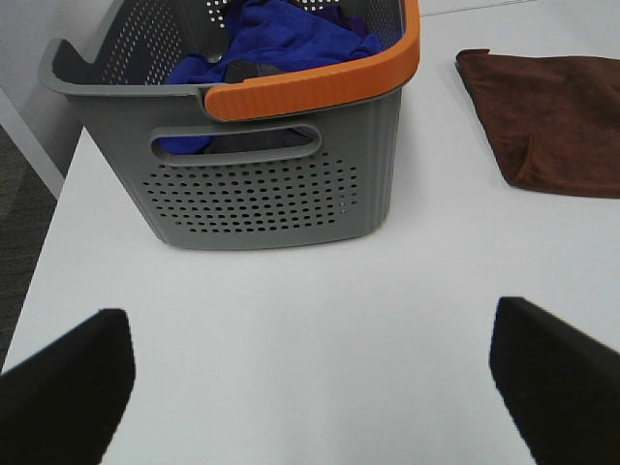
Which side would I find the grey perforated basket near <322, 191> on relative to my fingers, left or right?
right
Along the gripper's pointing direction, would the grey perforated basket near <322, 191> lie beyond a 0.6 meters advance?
No
